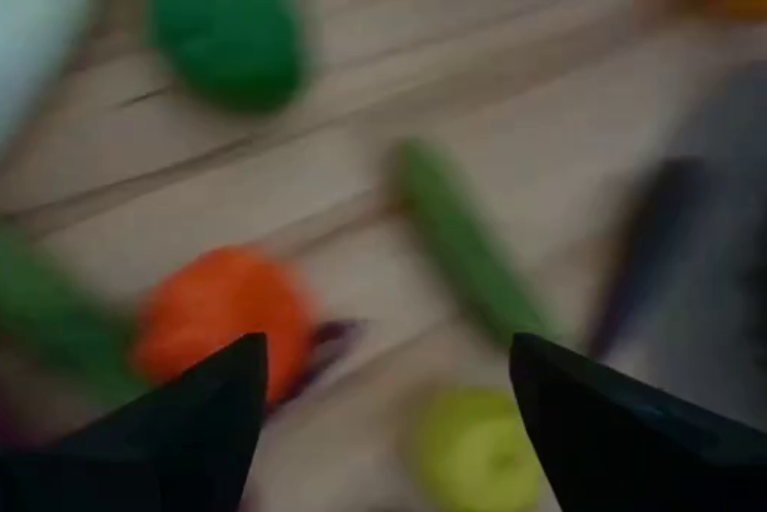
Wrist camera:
**Is the robot's tool lined up with the small orange pumpkin at pixel (222,311), allowing 0.051 m of error? (yes/no)**
no

**How far is the small orange pumpkin at pixel (222,311) beyond where the jaws currently end, along the gripper axis? I need it in metres. Tell me briefly.**
Around 0.099 m forward.

